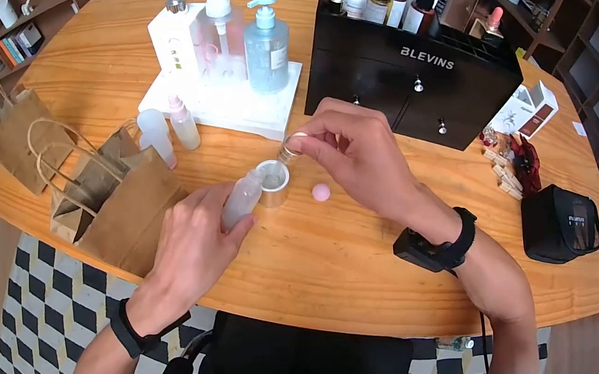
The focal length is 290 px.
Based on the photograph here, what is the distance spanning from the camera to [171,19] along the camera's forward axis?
0.33m

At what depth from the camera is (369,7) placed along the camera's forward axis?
11.03 inches

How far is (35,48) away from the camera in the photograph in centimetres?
112.1

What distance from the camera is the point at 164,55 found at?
38.3 cm

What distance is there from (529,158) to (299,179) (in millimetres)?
453

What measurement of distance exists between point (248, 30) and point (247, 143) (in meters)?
0.17

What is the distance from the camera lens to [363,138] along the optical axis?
0.763 ft

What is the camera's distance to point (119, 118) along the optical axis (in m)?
0.42

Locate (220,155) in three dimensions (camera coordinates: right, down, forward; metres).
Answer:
(-0.117, -0.046, 0.407)

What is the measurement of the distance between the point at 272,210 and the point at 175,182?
5.40 inches

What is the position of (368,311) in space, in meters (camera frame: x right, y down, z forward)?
(0.092, 0.159, 0.333)

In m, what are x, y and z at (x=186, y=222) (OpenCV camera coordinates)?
(-0.104, 0.034, 0.249)

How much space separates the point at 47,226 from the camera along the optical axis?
0.31m

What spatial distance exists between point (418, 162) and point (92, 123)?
0.58 meters

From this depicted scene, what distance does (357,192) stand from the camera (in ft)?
0.83

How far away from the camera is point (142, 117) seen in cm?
33.9
